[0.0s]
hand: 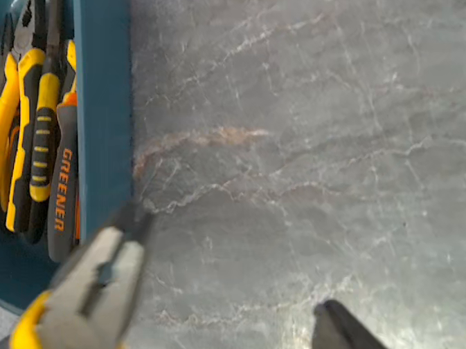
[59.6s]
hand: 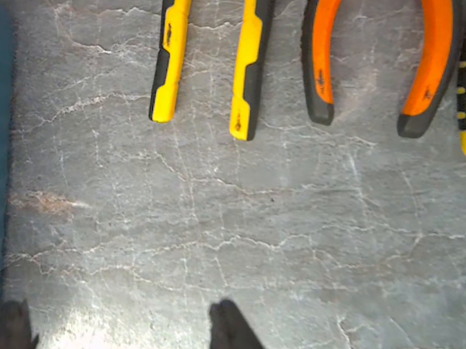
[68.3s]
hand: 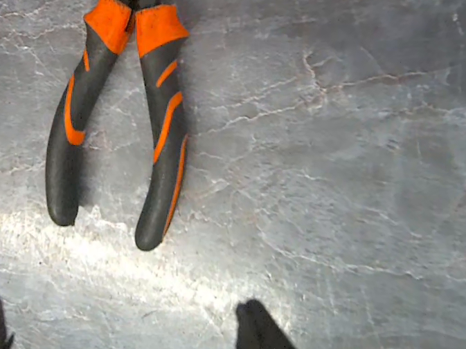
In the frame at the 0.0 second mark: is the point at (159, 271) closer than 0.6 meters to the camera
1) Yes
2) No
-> 1
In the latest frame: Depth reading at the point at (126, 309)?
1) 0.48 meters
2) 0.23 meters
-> 2
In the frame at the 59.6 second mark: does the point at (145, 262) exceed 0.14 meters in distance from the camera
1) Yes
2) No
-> 1
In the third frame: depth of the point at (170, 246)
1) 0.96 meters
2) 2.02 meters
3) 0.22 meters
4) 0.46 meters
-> 3
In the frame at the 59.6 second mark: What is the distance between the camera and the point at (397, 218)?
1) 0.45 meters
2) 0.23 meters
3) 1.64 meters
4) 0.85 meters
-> 2
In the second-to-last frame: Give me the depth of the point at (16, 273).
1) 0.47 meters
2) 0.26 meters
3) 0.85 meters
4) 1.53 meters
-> 2
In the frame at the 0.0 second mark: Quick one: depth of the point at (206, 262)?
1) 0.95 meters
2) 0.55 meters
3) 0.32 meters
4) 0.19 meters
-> 3
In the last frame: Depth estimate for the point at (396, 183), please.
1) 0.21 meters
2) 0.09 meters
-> 1
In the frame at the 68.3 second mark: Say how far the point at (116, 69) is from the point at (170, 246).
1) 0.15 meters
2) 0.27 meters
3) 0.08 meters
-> 3
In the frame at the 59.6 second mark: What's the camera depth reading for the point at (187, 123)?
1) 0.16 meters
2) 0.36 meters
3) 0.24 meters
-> 3
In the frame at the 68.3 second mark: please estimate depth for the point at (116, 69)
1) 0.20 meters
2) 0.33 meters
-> 1
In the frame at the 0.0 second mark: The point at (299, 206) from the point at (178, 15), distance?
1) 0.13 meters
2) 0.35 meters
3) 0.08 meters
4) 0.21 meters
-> 1
